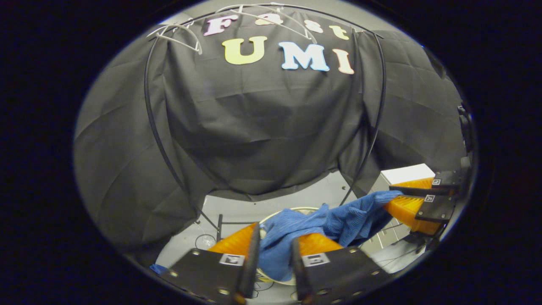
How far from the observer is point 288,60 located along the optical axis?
69.2cm

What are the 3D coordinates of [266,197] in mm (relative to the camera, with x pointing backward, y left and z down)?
(-1231, 48, 463)

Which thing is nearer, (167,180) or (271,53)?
(271,53)

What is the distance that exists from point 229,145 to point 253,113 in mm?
314

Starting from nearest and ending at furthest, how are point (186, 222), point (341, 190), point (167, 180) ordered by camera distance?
1. point (167, 180)
2. point (186, 222)
3. point (341, 190)

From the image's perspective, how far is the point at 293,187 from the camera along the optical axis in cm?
129.4

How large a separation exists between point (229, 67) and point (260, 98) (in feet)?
1.091

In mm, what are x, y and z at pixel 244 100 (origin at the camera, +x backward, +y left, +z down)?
(-803, 170, -399)

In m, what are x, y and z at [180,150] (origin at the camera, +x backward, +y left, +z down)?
(-0.926, 0.737, -0.043)

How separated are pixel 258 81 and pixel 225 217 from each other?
1288 mm

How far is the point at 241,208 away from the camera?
1161 mm

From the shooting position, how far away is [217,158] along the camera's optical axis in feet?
3.304

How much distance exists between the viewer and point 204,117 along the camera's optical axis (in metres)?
0.827

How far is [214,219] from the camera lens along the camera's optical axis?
41.67 inches

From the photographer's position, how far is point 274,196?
48.51 inches

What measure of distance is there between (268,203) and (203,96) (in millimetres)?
1146

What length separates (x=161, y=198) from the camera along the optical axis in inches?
28.72

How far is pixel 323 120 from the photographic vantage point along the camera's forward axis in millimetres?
951

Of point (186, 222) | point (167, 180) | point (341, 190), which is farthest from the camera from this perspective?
point (341, 190)

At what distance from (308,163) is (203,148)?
0.885m

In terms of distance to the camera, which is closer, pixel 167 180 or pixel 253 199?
pixel 167 180

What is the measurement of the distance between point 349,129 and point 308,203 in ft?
2.755
